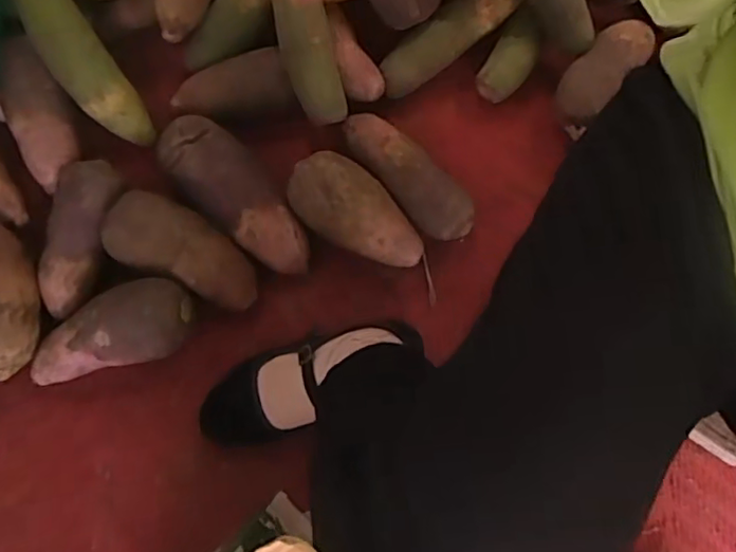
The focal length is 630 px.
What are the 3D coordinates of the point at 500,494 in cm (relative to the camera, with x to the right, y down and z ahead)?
(6.5, 10.6, 30.4)

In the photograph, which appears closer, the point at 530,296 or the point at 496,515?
the point at 496,515

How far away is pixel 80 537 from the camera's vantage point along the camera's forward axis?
0.657 meters

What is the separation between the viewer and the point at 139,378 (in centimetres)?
68.4

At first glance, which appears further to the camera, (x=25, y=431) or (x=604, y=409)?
(x=25, y=431)

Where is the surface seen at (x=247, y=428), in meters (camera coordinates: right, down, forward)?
(-0.127, 0.162, 0.664)

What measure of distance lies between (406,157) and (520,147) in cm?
16.3

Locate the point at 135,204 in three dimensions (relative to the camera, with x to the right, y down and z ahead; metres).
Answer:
(-0.239, -0.073, 0.645)

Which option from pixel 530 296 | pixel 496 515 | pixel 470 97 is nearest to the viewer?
pixel 496 515

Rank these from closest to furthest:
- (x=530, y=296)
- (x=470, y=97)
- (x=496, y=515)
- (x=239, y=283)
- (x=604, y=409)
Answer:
(x=496, y=515), (x=604, y=409), (x=530, y=296), (x=239, y=283), (x=470, y=97)

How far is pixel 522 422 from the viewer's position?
0.331 metres

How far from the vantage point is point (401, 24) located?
69.3cm

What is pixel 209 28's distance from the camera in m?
0.697

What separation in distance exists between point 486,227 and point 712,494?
36.6 centimetres

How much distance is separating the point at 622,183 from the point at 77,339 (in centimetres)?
52.3

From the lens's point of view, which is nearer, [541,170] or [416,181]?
[416,181]

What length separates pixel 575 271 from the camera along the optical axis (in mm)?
377

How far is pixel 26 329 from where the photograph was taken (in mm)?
635

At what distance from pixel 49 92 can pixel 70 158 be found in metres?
0.073

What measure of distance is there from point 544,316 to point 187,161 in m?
0.436

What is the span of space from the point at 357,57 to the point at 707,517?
2.005ft

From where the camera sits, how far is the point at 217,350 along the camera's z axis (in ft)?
2.264

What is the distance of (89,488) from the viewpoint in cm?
66.8
